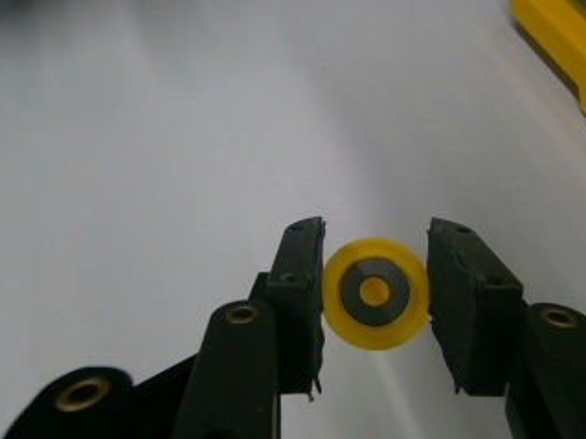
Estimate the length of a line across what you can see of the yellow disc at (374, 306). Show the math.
Actual size ≈ 2.4 cm
Edge pixels: (374, 237), (374, 349)
Apparent size = 349 − 237 = 112 px
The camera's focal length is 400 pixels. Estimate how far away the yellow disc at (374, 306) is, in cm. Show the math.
Distance = focal length × actual size ÷ apparent size = 400 × 2.4 ÷ 112 = 8.6 cm
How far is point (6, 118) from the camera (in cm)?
22.3
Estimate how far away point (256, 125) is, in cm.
20.7
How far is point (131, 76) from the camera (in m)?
0.23
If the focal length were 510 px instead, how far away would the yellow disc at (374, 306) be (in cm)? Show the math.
Distance = focal length × actual size ÷ apparent size = 510 × 2.4 ÷ 112 = 10.9 cm
